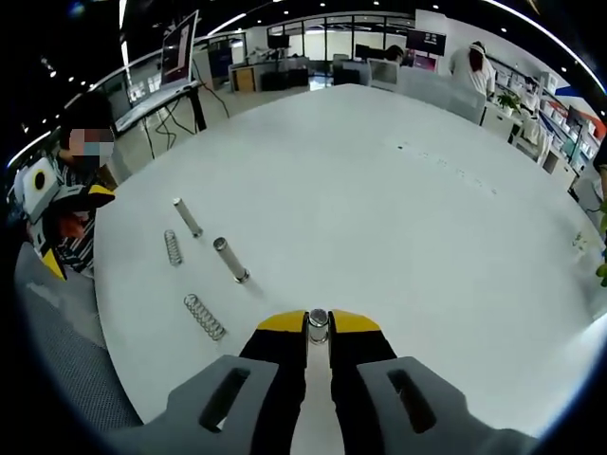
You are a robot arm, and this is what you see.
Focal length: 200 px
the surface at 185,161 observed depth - 36.5 cm
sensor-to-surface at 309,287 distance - 18.0 cm
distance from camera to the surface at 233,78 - 361.6 cm
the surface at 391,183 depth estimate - 28.0 cm
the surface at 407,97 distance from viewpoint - 73.7 cm
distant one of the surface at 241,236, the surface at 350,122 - The surface at 350,122
